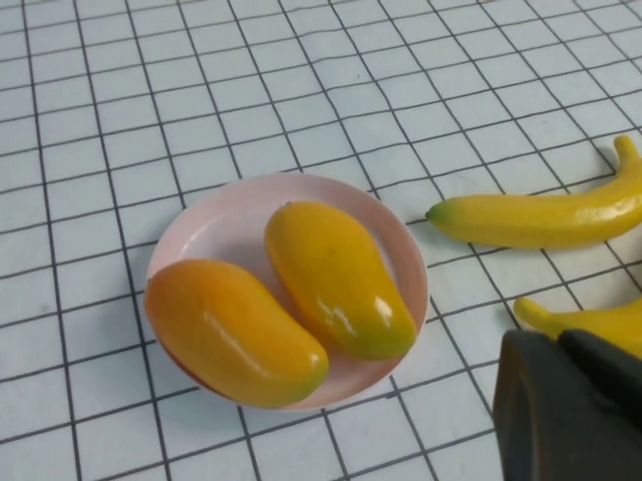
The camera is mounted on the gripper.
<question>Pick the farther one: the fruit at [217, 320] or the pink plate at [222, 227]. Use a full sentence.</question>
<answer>Out of the fruit at [217, 320] and the pink plate at [222, 227], the one further from the camera is the pink plate.</answer>
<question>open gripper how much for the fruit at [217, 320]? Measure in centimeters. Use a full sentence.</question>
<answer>The fruit at [217, 320] is roughly 7 cm across.</answer>
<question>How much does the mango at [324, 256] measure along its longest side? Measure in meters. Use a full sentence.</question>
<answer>Measured along its longest side, the mango at [324, 256] is about 0.11 m.</answer>
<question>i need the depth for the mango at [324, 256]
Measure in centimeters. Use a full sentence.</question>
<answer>The mango at [324, 256] lies at roughly 36 cm from the camera.</answer>
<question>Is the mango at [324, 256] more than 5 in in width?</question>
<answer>no</answer>
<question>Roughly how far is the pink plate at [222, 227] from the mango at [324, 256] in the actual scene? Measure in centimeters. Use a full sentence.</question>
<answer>distance from the pink plate at [222, 227] to the mango at [324, 256] is roughly 12 cm</answer>
